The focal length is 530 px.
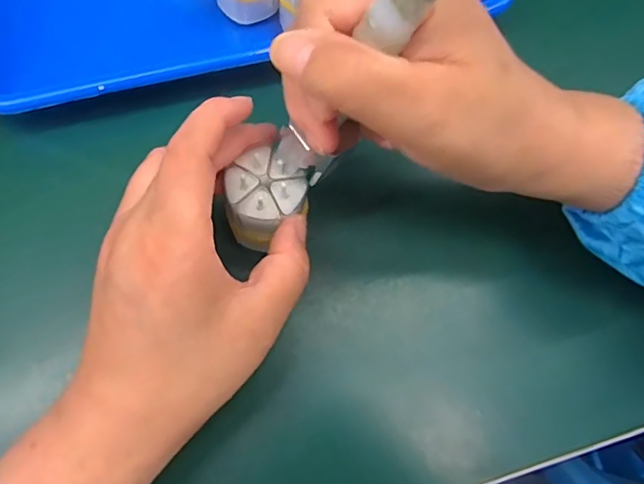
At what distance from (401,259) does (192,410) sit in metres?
0.15

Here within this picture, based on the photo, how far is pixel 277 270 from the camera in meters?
0.22

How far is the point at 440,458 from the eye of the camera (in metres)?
0.30

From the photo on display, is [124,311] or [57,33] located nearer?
[124,311]

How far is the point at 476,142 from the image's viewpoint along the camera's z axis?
0.19m

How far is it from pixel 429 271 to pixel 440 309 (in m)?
0.02

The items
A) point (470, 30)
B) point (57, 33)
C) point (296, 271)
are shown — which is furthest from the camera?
point (57, 33)

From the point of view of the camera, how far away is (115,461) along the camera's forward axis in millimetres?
199

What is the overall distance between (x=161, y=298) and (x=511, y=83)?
14.6 centimetres

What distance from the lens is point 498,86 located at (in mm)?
187

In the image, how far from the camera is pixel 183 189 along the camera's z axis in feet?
0.64

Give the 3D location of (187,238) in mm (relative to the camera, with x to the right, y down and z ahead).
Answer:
(-50, -2, 192)

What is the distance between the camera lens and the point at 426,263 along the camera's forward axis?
1.022 ft

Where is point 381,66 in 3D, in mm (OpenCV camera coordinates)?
(19, -57, 169)

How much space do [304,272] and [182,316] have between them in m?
0.06

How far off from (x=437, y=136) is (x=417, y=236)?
13.1 centimetres

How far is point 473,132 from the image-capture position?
18.6 cm

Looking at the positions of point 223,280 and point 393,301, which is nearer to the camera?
point 223,280

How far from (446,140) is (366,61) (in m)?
0.04

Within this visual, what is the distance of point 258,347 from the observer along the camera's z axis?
0.705 feet

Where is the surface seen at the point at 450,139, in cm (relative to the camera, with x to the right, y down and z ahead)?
(4.3, -3.5, 18.4)

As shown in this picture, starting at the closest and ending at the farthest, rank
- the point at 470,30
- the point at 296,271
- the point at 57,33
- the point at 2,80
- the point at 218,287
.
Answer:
the point at 470,30, the point at 218,287, the point at 296,271, the point at 2,80, the point at 57,33

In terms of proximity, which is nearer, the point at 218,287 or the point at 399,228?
the point at 218,287
